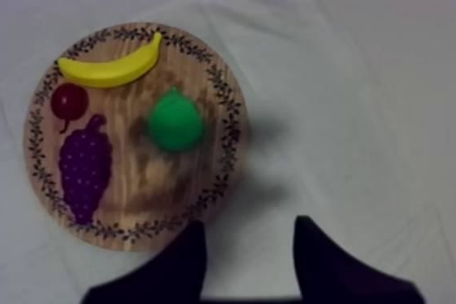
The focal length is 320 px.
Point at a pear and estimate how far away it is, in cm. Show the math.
Pixel: (175, 121)
Edges: (156, 103), (196, 143)
Size in the image = √((196 - 156)² + (143 - 103)²) = 57 px
Physical size ≈ 6.6 cm
Depth = focal length · physical size / size in the image = 320 · 6.6 / 57 = 37.1 cm
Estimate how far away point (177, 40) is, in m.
0.401
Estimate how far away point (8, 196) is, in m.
0.317
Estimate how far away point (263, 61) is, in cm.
43.2
